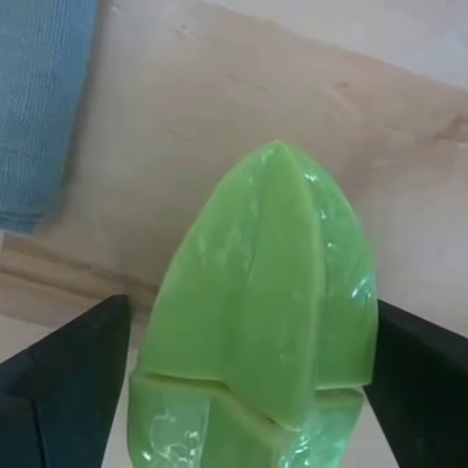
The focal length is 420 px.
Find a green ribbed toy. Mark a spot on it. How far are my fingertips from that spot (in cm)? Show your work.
Where the fingertips would meet: at (239, 308), depth ≈ 10.9 cm
Green ribbed toy: at (261, 286), depth ≈ 7.6 cm
Forward = object depth - fingertip depth = 7.6 - 10.9 = -3.3 cm
Right of the fingertips ≈ 0.1 cm
Down from the fingertips ≈ -0.9 cm
Distance = √(forward² + right² + down²) = √((-3.3)² + 0.1² + (-0.9)²) = 3.4 cm
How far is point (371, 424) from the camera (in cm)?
12.2
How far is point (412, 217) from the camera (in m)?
0.105
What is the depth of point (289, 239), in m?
0.075
